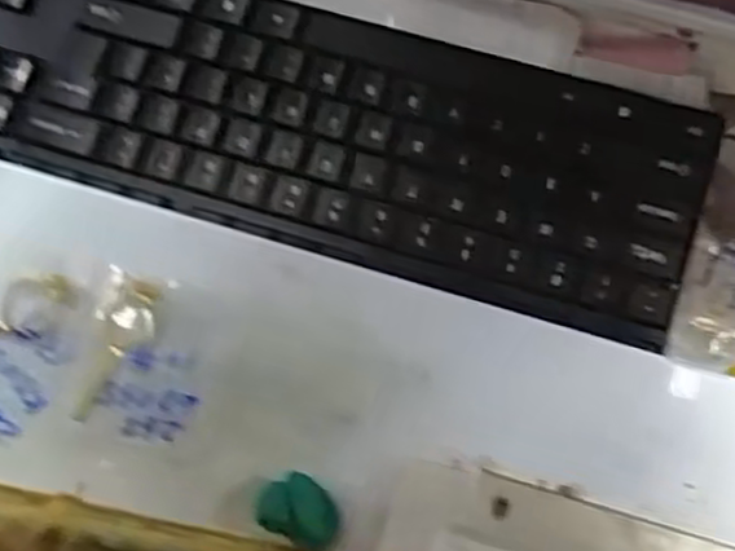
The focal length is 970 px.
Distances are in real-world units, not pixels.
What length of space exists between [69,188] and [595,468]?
0.22m

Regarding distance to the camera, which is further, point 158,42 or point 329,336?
point 158,42

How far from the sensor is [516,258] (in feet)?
1.25

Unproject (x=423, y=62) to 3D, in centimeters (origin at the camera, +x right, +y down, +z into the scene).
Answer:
(2.4, -9.0, 40.9)

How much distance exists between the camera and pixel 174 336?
345 millimetres

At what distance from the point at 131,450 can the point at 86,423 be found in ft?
0.06

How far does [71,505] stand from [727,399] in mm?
210

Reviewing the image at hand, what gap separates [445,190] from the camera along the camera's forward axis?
1.297 feet

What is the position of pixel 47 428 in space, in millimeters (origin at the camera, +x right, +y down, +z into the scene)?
(-105, 51, 345)

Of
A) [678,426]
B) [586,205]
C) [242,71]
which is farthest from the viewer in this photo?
[242,71]

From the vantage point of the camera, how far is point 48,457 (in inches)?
13.25

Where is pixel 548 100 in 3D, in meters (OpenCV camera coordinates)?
(0.075, -0.073, 0.395)

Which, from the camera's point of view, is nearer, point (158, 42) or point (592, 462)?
point (592, 462)

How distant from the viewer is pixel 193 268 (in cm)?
35.1

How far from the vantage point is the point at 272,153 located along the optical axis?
0.41 meters

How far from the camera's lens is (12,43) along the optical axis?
0.46 m

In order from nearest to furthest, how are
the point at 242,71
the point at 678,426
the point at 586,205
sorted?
the point at 678,426, the point at 586,205, the point at 242,71

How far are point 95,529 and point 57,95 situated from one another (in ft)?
0.67

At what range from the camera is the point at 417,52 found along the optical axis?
16.16 inches

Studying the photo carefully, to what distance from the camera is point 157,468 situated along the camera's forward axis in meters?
0.33

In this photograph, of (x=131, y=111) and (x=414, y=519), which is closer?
(x=414, y=519)

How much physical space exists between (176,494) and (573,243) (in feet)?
0.57

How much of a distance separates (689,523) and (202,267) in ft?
0.61
